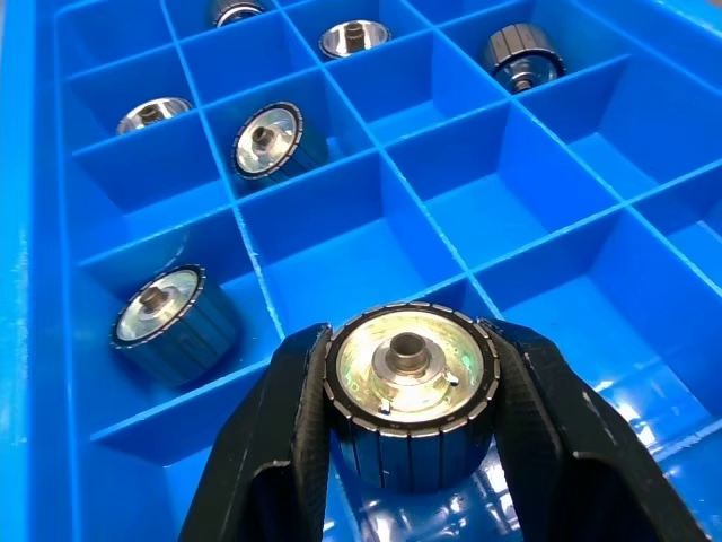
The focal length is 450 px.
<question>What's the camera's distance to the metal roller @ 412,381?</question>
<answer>9.1cm.</answer>
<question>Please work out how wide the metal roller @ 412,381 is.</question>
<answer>3.4cm.</answer>
